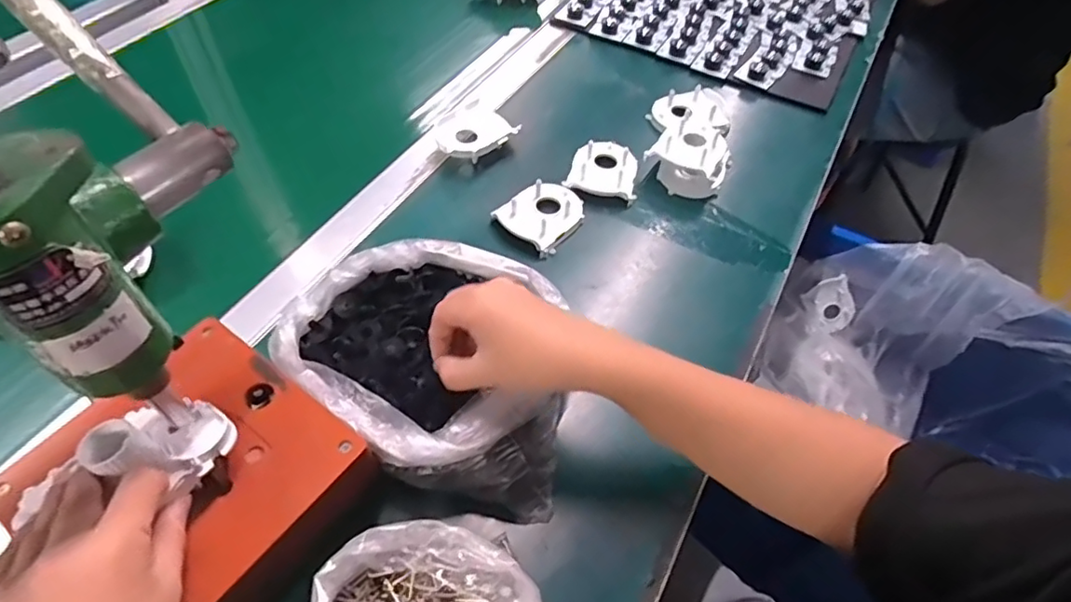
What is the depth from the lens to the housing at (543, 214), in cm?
55.3
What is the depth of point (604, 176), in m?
0.586
